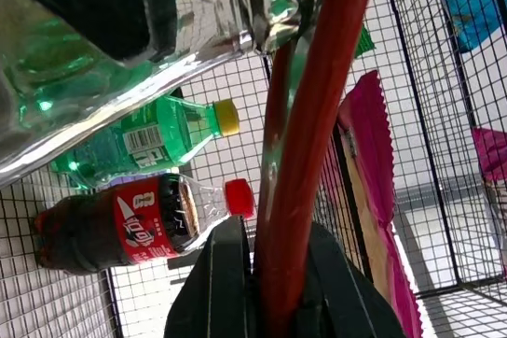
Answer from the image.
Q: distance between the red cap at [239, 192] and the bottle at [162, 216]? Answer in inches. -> ~2.1 in
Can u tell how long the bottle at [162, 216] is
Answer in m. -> 0.148 m or so.
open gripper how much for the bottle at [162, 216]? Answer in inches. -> About 2.1 in across.
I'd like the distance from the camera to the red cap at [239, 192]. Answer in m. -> Its depth is about 0.249 m.
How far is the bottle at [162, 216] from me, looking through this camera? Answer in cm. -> It's about 23.8 cm away.
